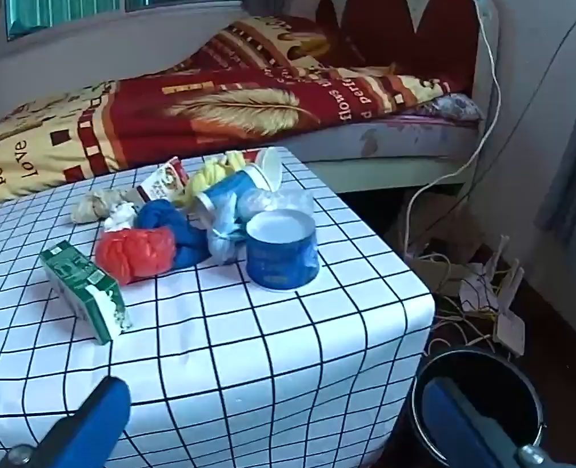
<question>Is the surface at column 56, row 108 nearer to the camera than the surface at column 54, row 99, or the other way round?</question>
<answer>surface at column 56, row 108</answer>
<question>what is distance of the surface at column 573, row 268 to the camera
Answer in m. Just the number.</question>
<answer>0.605</answer>
<question>At what distance from the camera does the surface at column 48, row 351 appear, in m? Just the number.</question>
<answer>0.262</answer>
<question>hey which is further back, the surface at column 323, row 326 or the surface at column 217, row 40</question>
<answer>surface at column 217, row 40</answer>
